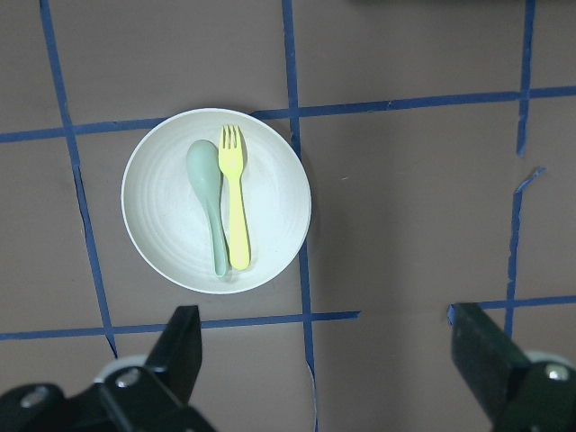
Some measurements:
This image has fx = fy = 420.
Does the hand's line of travel pass the pale-yellow fork at a distance of 2 in or less? Reply YES or NO.
Answer: NO
Would moving the gripper 17 in in its pointing direction leave it still before the pale-yellow fork? Reply YES or NO.
Answer: NO
